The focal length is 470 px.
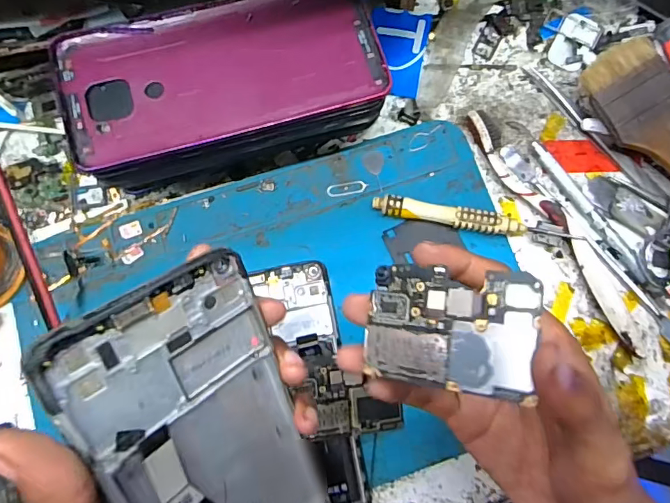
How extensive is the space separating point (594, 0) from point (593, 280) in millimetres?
201

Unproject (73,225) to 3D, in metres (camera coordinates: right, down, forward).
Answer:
(-0.160, -0.016, 0.306)

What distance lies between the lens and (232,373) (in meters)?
0.186

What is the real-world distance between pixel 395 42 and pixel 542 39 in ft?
0.335

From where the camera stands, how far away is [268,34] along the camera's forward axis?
25.3 cm

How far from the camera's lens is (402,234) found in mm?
291

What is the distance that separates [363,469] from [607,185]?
23.2 cm

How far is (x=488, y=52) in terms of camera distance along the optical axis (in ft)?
1.033

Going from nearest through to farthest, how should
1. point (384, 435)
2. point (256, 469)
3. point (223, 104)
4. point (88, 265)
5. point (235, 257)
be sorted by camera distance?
point (235, 257) < point (256, 469) < point (223, 104) < point (384, 435) < point (88, 265)

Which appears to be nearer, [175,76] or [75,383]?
[75,383]

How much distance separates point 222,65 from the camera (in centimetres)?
24.9

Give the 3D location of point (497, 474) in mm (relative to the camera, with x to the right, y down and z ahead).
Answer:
(79, 107, 221)

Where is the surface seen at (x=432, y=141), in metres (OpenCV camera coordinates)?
(0.065, -0.073, 0.303)

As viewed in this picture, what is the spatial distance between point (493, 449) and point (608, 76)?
22.4cm

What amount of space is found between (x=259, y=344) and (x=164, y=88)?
0.471 ft

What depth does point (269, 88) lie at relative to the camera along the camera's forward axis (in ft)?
0.815

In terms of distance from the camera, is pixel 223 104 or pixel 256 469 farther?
pixel 223 104

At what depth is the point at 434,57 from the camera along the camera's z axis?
0.315m

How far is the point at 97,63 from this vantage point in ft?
0.820

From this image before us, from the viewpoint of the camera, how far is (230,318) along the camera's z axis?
182 mm

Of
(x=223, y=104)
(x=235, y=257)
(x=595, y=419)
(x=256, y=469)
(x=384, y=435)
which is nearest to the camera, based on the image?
(x=595, y=419)

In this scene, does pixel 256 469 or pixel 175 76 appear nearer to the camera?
pixel 256 469

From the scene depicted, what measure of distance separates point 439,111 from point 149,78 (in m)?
0.175
